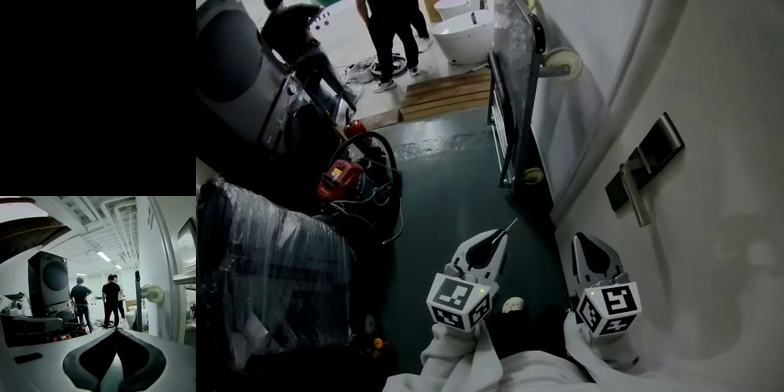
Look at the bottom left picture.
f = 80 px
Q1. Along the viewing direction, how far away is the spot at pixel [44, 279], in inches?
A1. The camera is 47.3 inches from the spot at pixel [44, 279].

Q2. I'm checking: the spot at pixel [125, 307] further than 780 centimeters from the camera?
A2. nope

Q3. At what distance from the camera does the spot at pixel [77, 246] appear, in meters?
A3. Roughly 2.548 meters from the viewpoint.

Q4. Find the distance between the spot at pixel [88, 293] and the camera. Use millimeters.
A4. It's 2524 millimeters away.

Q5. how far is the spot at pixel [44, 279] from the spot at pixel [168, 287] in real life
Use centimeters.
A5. roughly 146.3 centimeters

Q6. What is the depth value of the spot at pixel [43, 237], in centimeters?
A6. About 167.0 centimeters from the camera.

